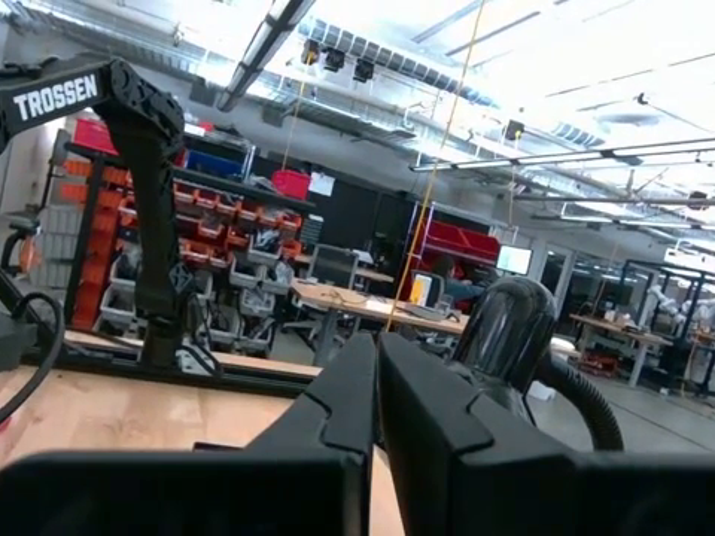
The range from the camera to the spot at pixel [157, 63] is 4.7 m.
Relative to the camera, the spot at pixel [292, 107] sits at a depth of 4.9 m.
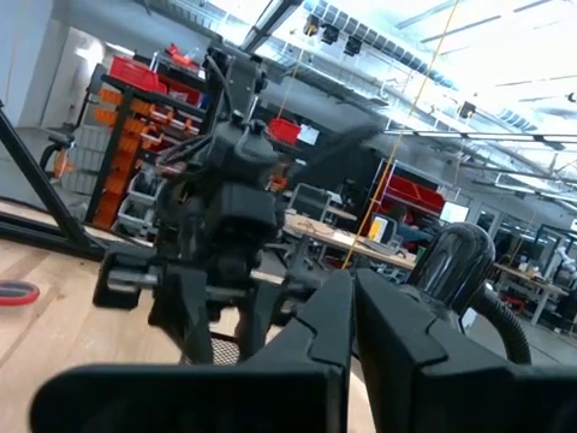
The range from the camera to the spot at pixel [558, 254] is 4.9 m.
Relative to the camera, the spot at pixel [170, 120] sits at a depth of 2.5 m.
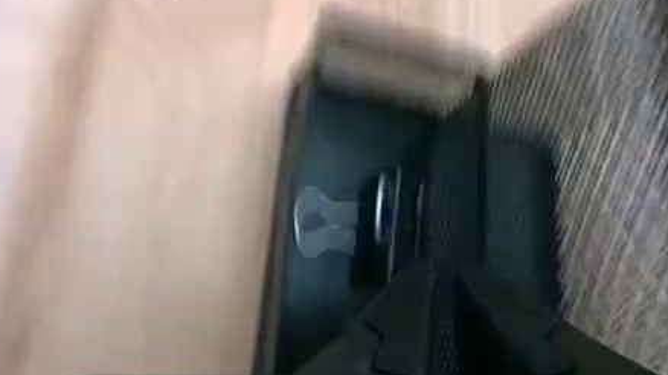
The range from the camera to the spot at pixel [336, 6] is 0.2 m.
Relative to the camera, the spot at pixel [275, 9] sits at a depth of 0.2 m.
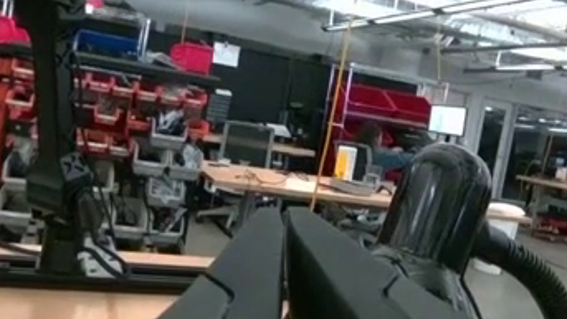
The range from the camera to the spot at pixel [242, 61] is 4.7 m.
Relative to the camera, the spot at pixel [104, 138] sits at a depth of 2.3 m.
